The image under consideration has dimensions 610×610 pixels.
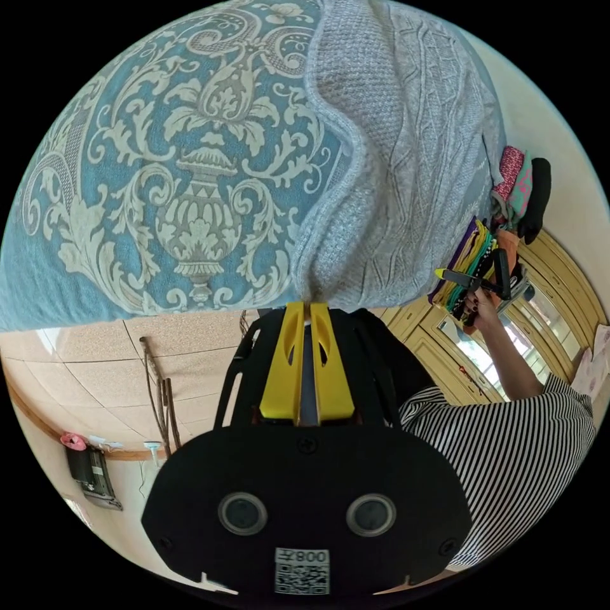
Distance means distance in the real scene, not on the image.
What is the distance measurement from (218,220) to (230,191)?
0.025 m

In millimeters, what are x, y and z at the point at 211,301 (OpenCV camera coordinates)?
(-95, -9, 162)

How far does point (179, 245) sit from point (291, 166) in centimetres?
11.3

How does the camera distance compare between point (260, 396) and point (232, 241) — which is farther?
point (232, 241)

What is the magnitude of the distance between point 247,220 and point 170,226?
0.208 feet

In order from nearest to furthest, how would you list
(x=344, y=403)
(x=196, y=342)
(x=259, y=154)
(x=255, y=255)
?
(x=344, y=403)
(x=259, y=154)
(x=255, y=255)
(x=196, y=342)

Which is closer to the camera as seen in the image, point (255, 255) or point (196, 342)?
point (255, 255)

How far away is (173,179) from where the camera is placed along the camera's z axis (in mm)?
83

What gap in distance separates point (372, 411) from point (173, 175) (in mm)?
180

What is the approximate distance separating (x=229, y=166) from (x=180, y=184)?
0.038 m

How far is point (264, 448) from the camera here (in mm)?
45

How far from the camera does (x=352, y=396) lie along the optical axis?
0.219ft

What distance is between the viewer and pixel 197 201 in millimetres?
103

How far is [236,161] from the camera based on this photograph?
0.099 m

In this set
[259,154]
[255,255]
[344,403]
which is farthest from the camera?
[255,255]

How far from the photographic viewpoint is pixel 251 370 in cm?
7.7

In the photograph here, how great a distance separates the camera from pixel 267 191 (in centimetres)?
12.8

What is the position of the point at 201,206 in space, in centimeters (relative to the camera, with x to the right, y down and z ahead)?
(-8.0, -7.8, 10.7)

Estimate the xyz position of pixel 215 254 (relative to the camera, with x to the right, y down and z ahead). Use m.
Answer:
(-0.078, -0.048, 0.138)

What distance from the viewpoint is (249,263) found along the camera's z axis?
0.161 meters

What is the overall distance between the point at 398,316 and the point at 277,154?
7.858ft

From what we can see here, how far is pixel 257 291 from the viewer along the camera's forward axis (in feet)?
0.605
